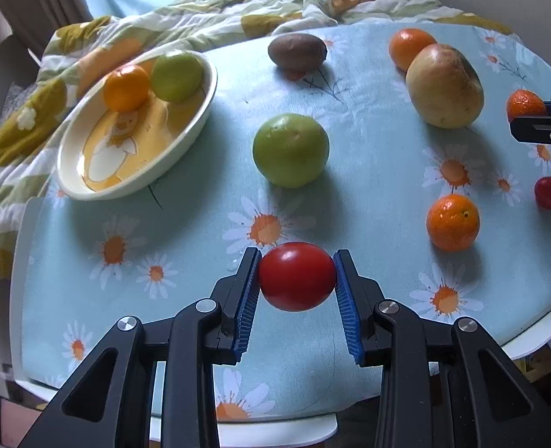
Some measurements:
Does the green apple at x=177, y=77 or the rumpled quilt at x=257, y=9 sit farther from the camera?
the rumpled quilt
Find the distance between the large yellow pear-like fruit at x=445, y=92 and the rumpled quilt at x=257, y=9. A rough figure will do.
about 88 centimetres
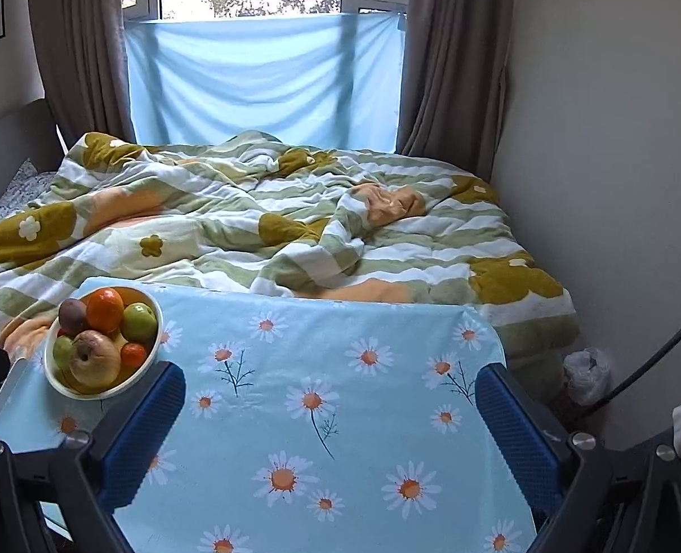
Does the cloth at x=326, y=448 or the surface at x=365, y=271 sit farther from the camera?
the surface at x=365, y=271
Find the distance between the wall at x=608, y=166 and the bowl at x=61, y=383. A rough figure will do.
about 122 centimetres
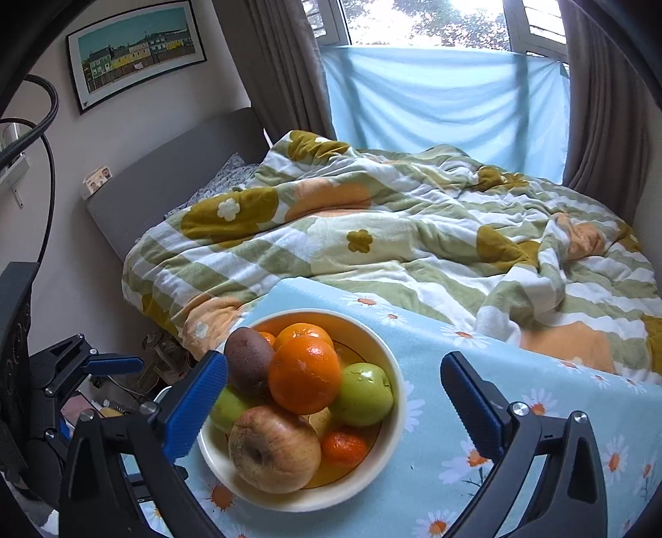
Does the surface at x=205, y=408 or the bed at x=372, y=232 sit farther from the camera?
the bed at x=372, y=232
Find the distance between the surface at x=350, y=383 and the bed at x=372, y=232. A rough figure will do.
about 50 centimetres
